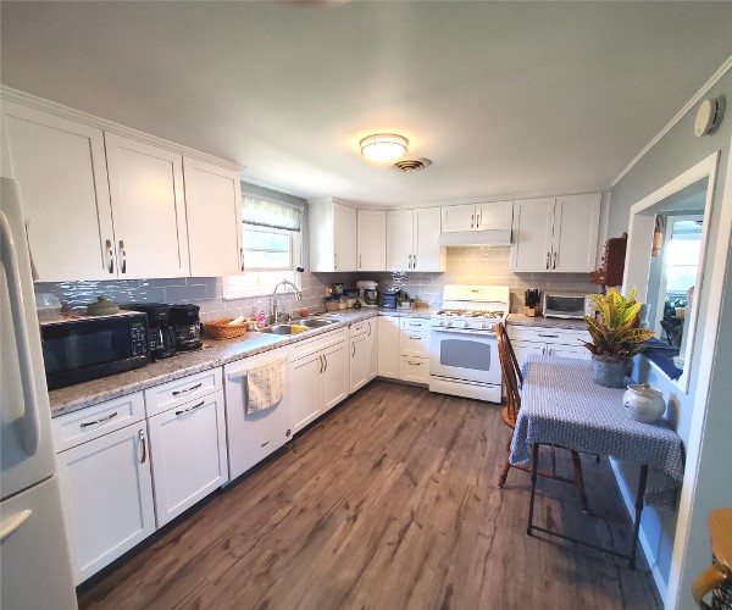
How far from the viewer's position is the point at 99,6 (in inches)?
37.6

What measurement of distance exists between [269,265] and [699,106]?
3106 millimetres

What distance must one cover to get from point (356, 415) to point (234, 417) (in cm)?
137

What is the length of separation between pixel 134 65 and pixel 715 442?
260 cm

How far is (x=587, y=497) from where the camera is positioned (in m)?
2.09

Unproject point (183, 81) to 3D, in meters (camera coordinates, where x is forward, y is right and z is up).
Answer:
(1.34, -0.76, 0.93)

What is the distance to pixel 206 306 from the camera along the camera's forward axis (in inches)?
104

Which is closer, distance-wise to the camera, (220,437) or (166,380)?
(166,380)

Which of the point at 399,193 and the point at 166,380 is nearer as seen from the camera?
the point at 166,380

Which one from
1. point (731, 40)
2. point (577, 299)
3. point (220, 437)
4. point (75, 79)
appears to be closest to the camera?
point (731, 40)

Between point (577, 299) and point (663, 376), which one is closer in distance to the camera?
point (663, 376)

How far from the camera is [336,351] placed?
3.16 m

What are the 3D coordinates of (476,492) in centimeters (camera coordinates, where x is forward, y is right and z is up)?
(212, 73, -123)

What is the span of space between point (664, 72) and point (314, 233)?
9.94ft

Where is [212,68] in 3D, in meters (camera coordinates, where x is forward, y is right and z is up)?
(1.24, -0.59, 0.91)

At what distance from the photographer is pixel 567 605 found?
141 centimetres

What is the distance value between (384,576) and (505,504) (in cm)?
91

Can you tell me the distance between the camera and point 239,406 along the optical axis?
2127mm

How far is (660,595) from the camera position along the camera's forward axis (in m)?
1.43

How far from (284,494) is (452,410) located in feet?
6.10

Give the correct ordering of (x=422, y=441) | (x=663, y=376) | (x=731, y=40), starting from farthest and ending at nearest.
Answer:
(x=422, y=441)
(x=663, y=376)
(x=731, y=40)

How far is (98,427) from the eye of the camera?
4.71ft

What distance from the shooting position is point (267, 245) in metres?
3.25
